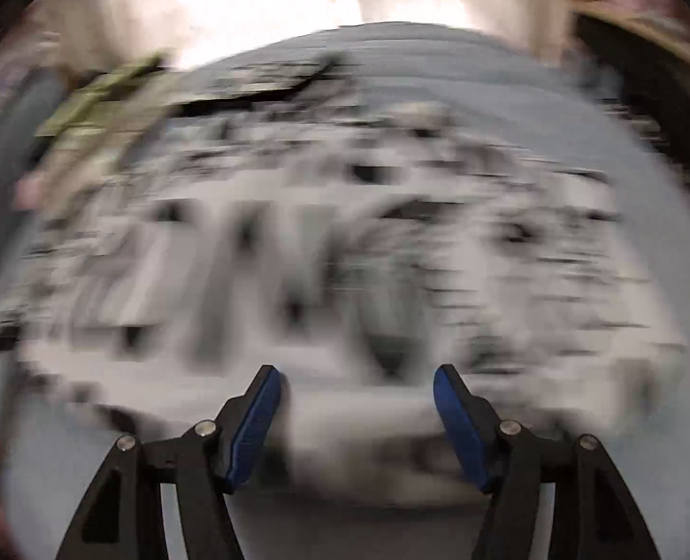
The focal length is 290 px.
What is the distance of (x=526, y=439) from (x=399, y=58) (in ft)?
1.960

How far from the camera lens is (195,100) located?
372 millimetres

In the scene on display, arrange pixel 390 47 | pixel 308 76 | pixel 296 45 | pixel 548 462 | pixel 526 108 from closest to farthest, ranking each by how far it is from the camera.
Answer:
pixel 548 462 < pixel 526 108 < pixel 308 76 < pixel 390 47 < pixel 296 45

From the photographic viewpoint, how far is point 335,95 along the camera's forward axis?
1.085 ft

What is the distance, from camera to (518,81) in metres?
0.342

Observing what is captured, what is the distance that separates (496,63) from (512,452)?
2.095 feet

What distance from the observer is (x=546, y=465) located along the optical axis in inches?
2.26

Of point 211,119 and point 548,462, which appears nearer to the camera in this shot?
point 548,462

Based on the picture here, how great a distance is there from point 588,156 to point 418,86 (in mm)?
244

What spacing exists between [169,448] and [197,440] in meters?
0.011

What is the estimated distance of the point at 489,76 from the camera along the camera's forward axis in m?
0.354

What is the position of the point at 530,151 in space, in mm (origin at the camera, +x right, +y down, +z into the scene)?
(173, -124, 218)

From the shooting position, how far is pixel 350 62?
0.445m

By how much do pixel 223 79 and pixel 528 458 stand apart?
0.565m

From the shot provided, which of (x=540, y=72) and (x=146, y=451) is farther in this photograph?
(x=540, y=72)

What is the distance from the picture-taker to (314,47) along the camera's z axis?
596 mm

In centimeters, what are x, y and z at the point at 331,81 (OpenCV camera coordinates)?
(-2.4, -29.9, 36.8)

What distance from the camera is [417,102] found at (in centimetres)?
30.1

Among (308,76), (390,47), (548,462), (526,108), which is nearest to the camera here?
(548,462)

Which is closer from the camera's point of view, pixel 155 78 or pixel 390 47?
pixel 155 78

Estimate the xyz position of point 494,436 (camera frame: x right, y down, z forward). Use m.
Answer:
(0.045, 0.047, 0.072)

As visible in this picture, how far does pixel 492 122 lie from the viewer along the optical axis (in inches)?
10.25

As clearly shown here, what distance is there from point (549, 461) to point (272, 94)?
45.2 cm
